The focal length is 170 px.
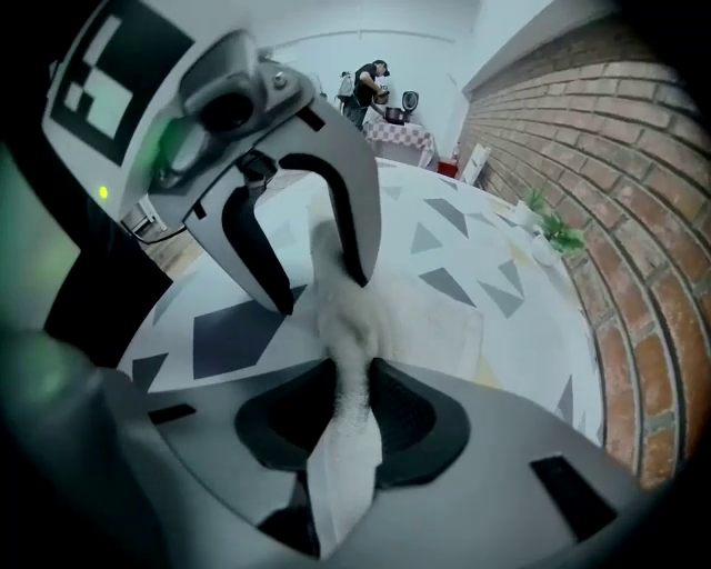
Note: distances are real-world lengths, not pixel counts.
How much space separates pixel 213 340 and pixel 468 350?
0.731ft

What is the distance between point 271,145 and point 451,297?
0.19 m

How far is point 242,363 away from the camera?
0.355 feet

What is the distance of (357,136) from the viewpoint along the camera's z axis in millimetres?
67

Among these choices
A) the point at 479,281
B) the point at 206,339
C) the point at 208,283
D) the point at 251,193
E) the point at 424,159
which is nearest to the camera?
the point at 251,193

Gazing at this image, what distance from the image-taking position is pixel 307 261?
175mm

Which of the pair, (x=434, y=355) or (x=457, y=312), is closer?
(x=434, y=355)

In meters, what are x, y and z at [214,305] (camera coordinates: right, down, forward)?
(-0.137, 0.025, 0.134)

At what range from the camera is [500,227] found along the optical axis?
270 mm

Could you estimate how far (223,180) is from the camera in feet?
0.20

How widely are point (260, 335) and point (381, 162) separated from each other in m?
0.49

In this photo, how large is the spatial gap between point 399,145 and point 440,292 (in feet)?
7.43

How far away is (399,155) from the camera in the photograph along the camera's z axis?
5.795ft

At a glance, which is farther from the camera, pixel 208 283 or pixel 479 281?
pixel 479 281

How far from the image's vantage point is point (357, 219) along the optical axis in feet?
0.30

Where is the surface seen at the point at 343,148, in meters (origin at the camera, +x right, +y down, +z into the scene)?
(-0.006, -0.063, 0.068)

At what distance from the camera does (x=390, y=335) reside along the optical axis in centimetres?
13.5

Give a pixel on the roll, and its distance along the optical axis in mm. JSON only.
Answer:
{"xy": [347, 366], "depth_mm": 104}

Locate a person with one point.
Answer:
(372, 83)
